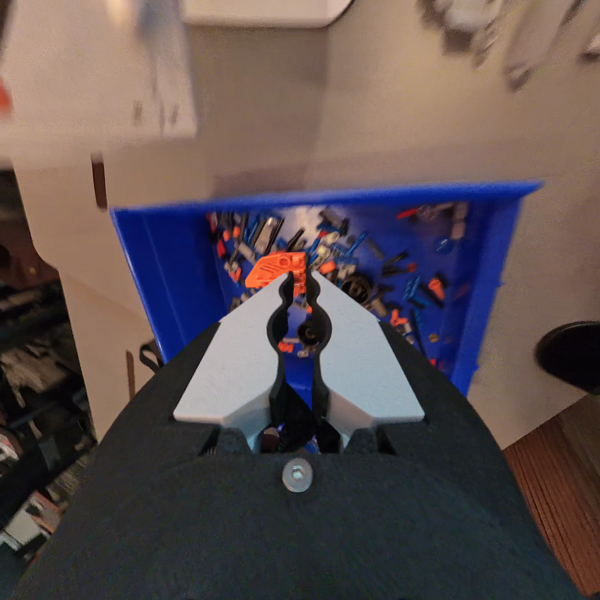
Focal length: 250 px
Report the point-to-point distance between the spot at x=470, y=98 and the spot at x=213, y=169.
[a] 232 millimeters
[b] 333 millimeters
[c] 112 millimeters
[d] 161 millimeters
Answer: [a]
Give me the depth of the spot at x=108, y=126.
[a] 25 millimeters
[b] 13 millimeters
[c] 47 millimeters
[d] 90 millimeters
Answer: [d]
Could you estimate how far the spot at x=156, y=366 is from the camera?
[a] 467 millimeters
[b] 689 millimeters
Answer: [a]
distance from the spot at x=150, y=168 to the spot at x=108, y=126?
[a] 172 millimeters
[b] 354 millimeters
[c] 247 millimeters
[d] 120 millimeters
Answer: [c]
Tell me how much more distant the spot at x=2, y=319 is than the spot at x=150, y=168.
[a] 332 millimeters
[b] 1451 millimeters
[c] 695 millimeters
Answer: [b]
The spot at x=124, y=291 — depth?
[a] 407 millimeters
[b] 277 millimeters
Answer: [a]
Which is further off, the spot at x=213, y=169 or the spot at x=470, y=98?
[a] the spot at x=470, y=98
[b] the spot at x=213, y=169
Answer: [b]
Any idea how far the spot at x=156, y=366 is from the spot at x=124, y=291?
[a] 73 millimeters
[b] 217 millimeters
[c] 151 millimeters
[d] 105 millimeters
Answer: [c]
